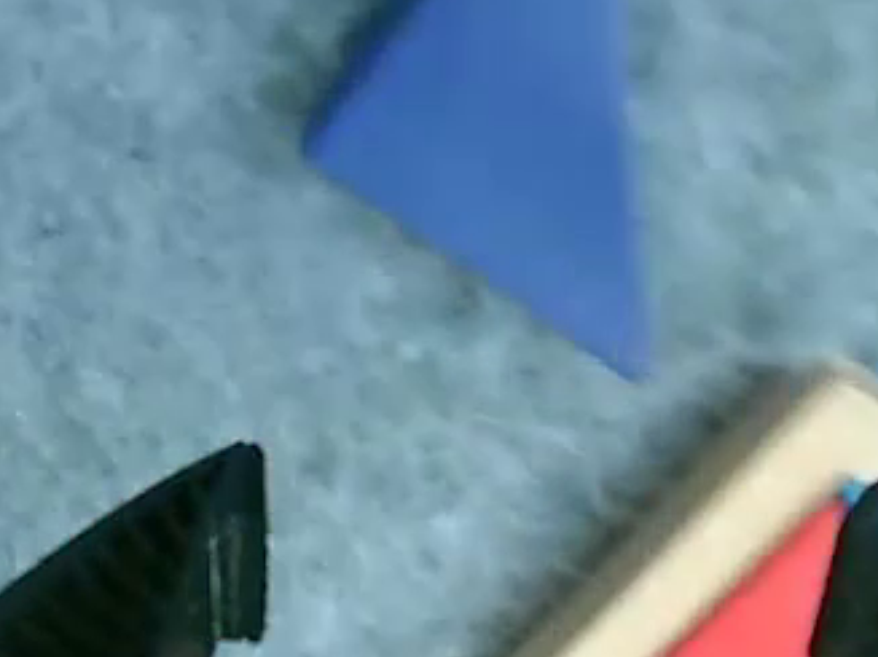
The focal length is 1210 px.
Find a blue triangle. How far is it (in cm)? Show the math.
Pixel: (473, 122)
Edges: (335, 97), (624, 72)
Span in the image = sqrt((624 - 335)^2 + (97 - 72)^2) = 290 px
Physical span ≈ 2.8 cm
Distance from the camera = focal length * physical span / span in the image = 1210 * 2.8 / 290 = 11.7 cm
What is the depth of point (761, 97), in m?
0.127
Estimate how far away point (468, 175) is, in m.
0.123
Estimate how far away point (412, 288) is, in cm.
14.1
